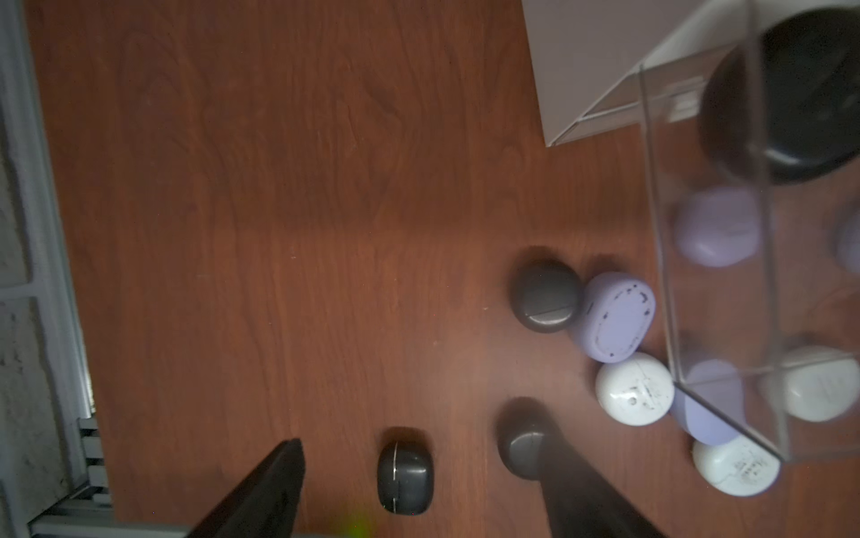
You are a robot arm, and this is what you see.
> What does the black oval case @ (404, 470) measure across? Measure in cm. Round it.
About 4 centimetres
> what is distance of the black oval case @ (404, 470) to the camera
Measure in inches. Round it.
About 9 inches
